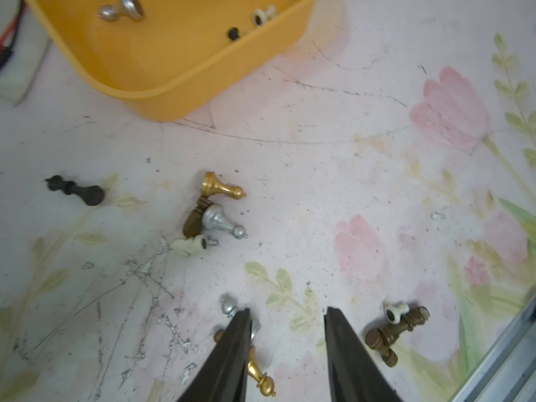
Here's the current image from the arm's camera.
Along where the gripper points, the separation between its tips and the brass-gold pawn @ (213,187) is 13.1 cm.
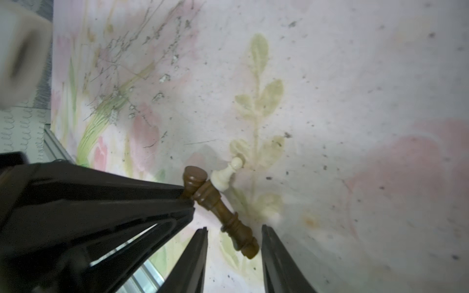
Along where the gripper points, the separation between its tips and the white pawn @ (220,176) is 3.1 cm.
